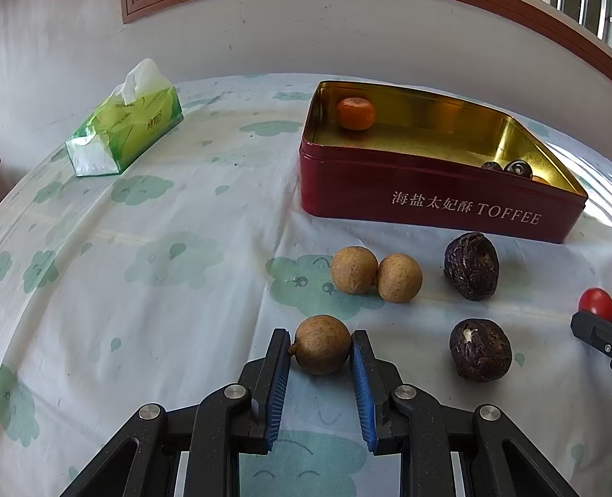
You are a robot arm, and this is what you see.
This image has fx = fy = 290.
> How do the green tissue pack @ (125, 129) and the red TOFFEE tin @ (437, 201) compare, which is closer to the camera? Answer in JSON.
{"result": "red TOFFEE tin"}
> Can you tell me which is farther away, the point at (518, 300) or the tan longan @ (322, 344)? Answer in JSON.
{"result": "point at (518, 300)"}
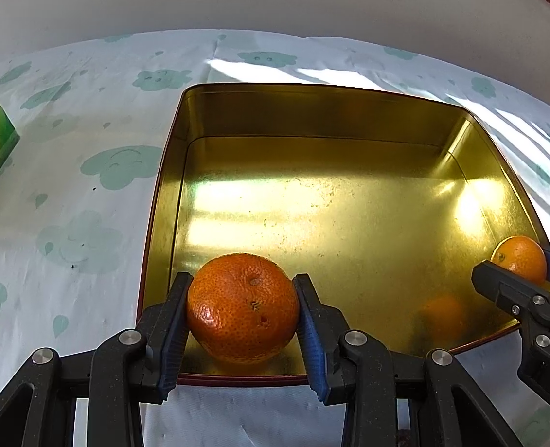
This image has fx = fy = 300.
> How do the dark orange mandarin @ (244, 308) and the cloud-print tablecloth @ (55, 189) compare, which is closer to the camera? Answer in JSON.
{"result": "dark orange mandarin"}
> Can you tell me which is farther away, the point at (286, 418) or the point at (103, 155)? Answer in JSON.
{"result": "point at (103, 155)"}
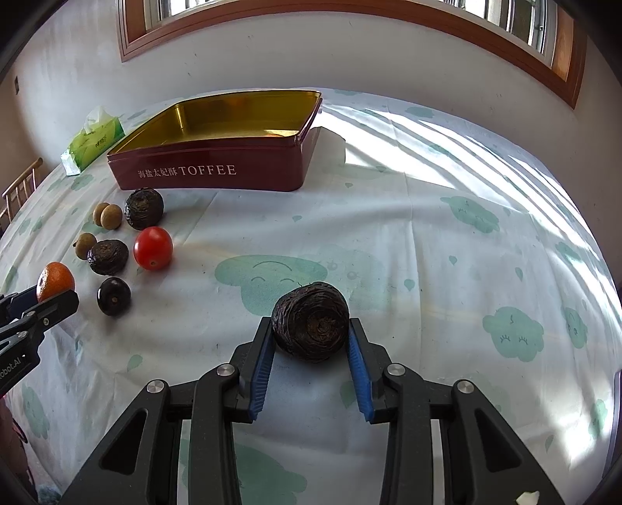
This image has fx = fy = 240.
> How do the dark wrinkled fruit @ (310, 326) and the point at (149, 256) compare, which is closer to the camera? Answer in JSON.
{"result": "dark wrinkled fruit @ (310, 326)"}
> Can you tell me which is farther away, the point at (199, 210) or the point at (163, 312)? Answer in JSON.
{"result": "point at (199, 210)"}
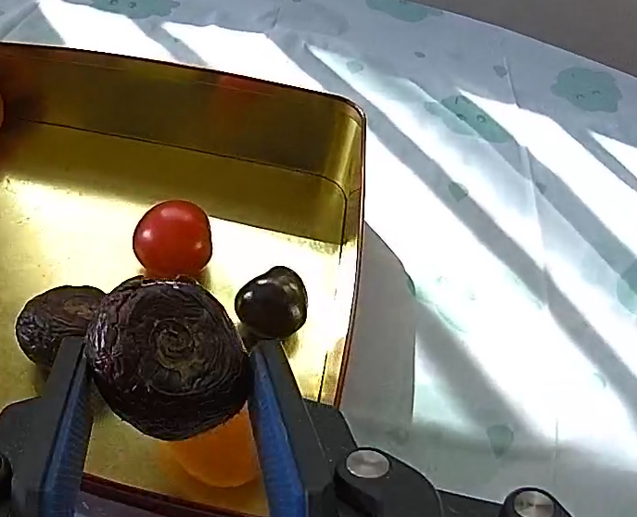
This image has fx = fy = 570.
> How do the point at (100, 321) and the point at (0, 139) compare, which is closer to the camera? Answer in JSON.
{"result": "point at (100, 321)"}
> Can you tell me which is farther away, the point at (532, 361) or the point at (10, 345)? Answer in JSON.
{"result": "point at (532, 361)"}
